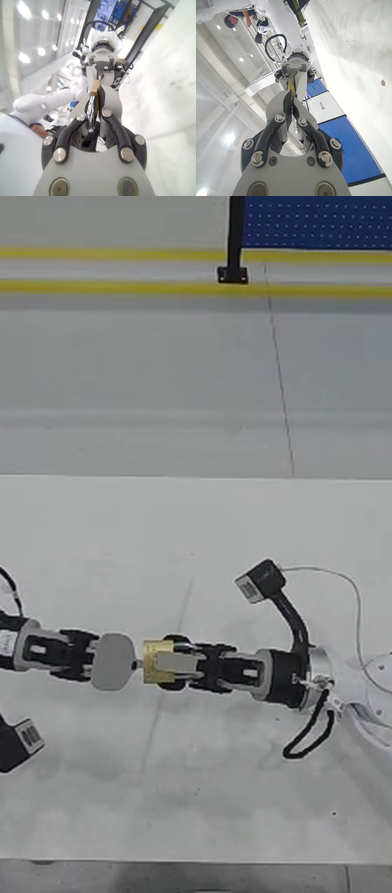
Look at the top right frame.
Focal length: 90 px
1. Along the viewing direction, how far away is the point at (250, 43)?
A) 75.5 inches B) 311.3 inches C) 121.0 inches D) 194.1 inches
D
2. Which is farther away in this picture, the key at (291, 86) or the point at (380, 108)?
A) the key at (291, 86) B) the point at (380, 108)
B
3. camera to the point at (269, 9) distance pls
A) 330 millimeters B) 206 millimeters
A
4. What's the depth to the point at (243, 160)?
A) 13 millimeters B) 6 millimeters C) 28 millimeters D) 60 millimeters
D
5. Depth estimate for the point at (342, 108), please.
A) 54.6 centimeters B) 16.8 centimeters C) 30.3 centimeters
A
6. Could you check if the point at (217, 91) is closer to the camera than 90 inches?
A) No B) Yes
A
